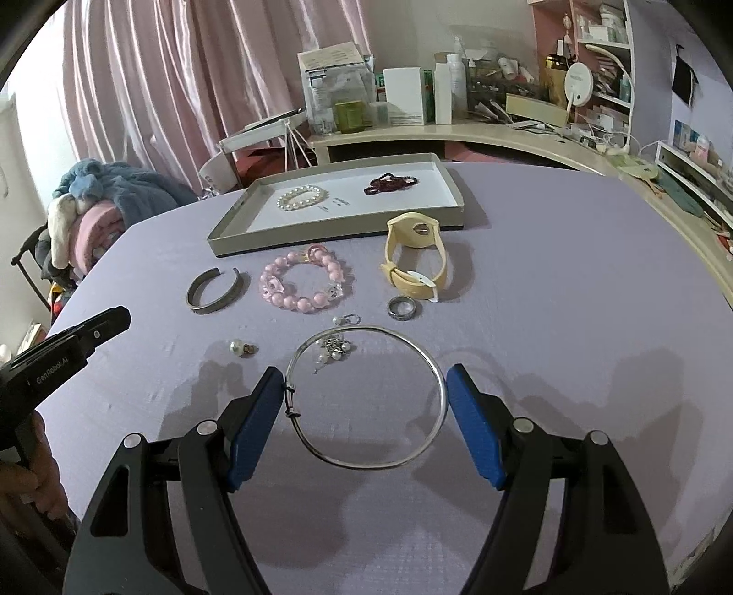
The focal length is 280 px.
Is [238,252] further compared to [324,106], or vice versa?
[324,106]

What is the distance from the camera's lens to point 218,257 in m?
0.320

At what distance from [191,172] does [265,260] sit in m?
1.134

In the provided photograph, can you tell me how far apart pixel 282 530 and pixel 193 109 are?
4.349ft

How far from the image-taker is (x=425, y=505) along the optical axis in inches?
4.65

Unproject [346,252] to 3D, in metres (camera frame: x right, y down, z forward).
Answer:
(-0.020, -0.045, 0.281)

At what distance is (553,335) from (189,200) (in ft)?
4.639

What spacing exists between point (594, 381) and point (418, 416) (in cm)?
13.0

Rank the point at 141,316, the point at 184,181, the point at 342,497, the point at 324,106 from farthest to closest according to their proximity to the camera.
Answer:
the point at 184,181, the point at 324,106, the point at 141,316, the point at 342,497

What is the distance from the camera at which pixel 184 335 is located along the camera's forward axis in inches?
9.11

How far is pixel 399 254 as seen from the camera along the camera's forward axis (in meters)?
0.266

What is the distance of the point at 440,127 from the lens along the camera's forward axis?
2.301ft

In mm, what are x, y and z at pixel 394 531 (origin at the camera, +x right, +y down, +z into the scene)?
(15, 122, 110)

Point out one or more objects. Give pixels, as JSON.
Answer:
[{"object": "silver hoop", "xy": [440, 389]}, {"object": "ring", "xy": [402, 308]}]

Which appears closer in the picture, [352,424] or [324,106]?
[352,424]

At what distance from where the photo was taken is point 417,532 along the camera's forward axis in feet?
0.352

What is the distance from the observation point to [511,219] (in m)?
0.287

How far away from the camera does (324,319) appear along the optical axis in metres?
0.222
